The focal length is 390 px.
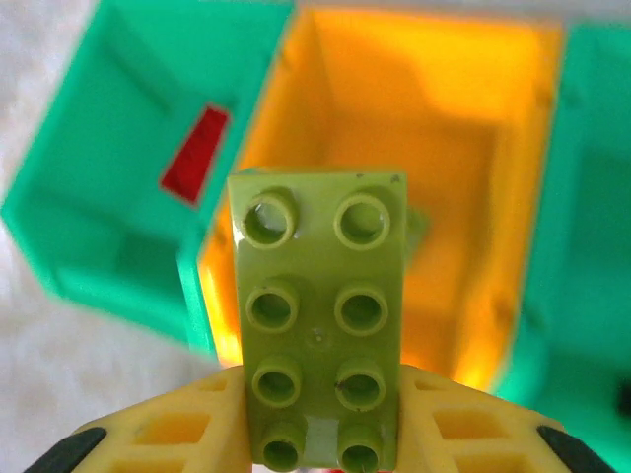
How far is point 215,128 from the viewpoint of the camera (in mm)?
243

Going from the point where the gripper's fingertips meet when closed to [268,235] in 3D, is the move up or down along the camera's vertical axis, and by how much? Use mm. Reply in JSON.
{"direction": "up", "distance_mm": 36}

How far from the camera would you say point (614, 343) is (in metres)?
0.19

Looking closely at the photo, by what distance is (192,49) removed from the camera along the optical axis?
9.14 inches

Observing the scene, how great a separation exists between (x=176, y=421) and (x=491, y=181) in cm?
17.5

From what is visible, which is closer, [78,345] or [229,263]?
[229,263]

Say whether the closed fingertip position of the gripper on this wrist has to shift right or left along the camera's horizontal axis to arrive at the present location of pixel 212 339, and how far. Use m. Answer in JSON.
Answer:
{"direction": "left", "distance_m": 0.051}

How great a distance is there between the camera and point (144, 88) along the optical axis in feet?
0.83

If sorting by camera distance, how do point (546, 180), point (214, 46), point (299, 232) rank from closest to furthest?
point (299, 232)
point (546, 180)
point (214, 46)

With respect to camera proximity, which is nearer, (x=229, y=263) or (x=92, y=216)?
(x=229, y=263)

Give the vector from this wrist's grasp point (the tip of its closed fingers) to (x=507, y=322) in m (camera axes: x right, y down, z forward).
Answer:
(0.066, -0.007, 0.041)

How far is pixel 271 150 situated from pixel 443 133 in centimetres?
11.5

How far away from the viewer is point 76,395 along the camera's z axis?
0.810ft

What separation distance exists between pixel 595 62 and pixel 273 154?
140 millimetres

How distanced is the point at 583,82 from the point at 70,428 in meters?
0.33

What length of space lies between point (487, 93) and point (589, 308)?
0.12 m

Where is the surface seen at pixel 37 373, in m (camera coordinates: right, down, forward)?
(-0.185, 0.089, 0.256)

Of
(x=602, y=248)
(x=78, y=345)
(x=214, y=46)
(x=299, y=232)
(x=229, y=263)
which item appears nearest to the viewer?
(x=299, y=232)

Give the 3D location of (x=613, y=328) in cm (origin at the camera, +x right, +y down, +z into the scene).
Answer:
(15.1, 4.5, 19.4)

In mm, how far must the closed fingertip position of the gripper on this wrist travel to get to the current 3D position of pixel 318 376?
17

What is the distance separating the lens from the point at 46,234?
214 mm

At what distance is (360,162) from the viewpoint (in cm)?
24.3

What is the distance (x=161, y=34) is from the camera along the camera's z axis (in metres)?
0.23

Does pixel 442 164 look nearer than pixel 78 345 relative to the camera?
Yes

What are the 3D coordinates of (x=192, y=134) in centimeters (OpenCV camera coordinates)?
(-7.8, -6.8, 24.7)

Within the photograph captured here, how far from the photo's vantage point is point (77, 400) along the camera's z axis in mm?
246

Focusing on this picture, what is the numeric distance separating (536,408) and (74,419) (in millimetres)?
270
